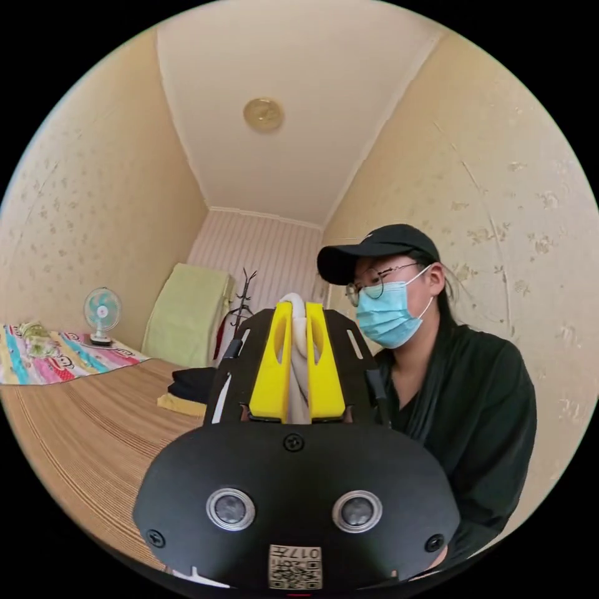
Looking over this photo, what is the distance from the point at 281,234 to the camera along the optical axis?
3.01 metres

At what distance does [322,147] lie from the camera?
64.31 inches

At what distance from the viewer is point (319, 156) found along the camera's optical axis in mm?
1778

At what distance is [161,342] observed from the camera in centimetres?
196.3

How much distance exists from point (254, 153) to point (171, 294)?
2299 mm

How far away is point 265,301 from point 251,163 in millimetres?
2125

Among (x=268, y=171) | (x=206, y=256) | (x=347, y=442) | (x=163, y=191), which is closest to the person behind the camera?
(x=347, y=442)

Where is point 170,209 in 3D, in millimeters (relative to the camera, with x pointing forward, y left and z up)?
(1874, 1880, 1365)

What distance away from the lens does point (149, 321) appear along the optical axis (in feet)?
6.37

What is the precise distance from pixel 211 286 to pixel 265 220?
158.8cm

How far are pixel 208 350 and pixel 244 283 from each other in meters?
1.19

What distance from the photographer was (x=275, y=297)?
2.80 meters

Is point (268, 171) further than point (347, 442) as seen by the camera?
Yes

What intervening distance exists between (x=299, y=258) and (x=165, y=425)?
287.1 cm

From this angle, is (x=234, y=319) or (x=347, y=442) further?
(x=234, y=319)

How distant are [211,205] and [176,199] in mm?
1025

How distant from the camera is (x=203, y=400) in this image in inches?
30.04

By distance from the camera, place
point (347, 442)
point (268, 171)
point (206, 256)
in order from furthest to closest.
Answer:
point (206, 256)
point (268, 171)
point (347, 442)

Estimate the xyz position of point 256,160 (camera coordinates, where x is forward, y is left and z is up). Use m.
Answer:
(1.894, 0.633, 2.010)

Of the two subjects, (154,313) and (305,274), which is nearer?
(154,313)

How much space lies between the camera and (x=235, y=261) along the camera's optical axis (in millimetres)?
2801

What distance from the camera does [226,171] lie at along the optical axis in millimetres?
2087

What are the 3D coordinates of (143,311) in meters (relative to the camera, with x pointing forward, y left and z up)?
(1.810, 2.149, -0.077)
